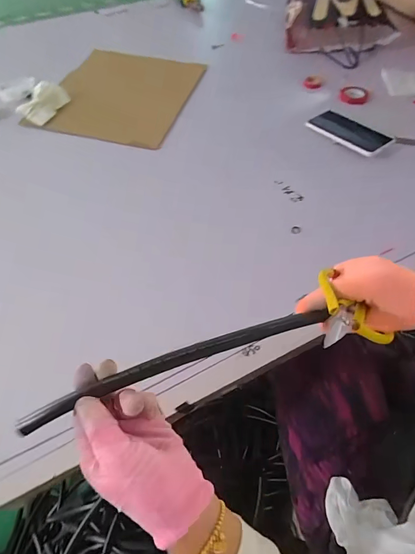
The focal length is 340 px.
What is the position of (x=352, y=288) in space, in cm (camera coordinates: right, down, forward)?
(14.4, 1.2, 33.7)

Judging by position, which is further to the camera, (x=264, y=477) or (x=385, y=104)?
(x=385, y=104)

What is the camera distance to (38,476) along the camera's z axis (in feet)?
1.114

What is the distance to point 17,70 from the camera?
48.81 inches

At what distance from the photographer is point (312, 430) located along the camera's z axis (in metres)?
0.467

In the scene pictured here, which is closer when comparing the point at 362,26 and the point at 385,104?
the point at 385,104

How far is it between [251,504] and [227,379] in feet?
1.148

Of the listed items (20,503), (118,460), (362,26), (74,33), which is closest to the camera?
(118,460)

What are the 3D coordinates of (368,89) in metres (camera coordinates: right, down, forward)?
(0.353, -0.410, 0.766)

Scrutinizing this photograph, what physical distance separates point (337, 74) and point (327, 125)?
1.215 feet

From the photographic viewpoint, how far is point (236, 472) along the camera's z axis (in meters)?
0.654

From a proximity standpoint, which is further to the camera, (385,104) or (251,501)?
(385,104)

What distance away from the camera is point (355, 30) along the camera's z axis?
34.85 inches

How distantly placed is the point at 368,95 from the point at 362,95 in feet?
0.048

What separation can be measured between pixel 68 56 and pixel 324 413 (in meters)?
1.382

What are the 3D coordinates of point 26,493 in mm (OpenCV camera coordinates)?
(-183, 219, 332)

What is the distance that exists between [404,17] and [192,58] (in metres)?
0.698

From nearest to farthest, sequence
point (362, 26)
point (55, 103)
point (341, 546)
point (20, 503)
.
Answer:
point (20, 503) → point (341, 546) → point (55, 103) → point (362, 26)

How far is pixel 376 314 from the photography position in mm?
344

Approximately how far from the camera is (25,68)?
3.994ft

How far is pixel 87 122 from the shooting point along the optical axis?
2.383 feet

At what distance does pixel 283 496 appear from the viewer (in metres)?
0.647

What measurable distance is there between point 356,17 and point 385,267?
0.856m
